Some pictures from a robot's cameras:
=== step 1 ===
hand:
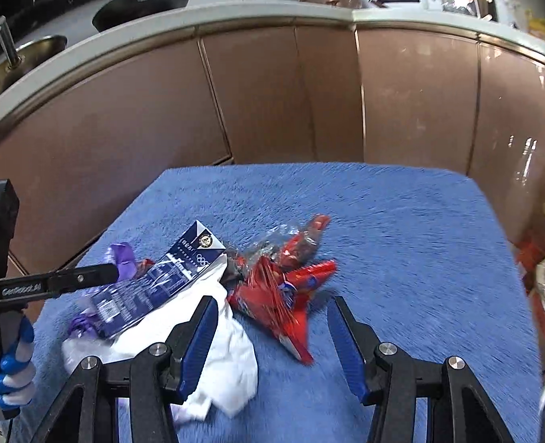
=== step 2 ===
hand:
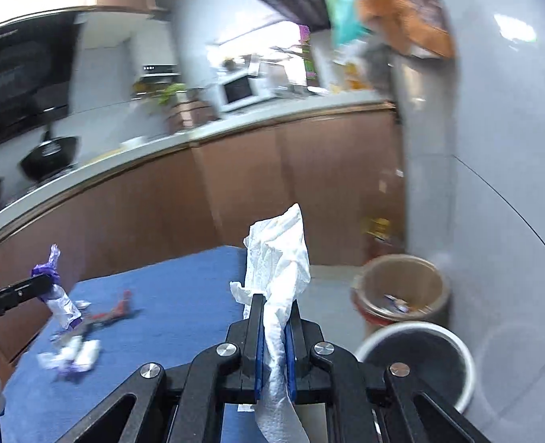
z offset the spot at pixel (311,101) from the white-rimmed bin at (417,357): 372 millimetres
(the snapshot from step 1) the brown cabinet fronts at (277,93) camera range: 590 millimetres
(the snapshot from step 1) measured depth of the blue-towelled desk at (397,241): 220 millimetres
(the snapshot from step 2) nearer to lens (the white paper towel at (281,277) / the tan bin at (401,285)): the white paper towel
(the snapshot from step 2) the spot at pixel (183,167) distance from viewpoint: 1063 millimetres
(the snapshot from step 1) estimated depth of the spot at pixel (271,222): 280 millimetres
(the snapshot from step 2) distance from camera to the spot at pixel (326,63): 1162 millimetres
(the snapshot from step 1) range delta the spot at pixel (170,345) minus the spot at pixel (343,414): -43 millimetres
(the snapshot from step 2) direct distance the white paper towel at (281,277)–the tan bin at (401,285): 778 millimetres
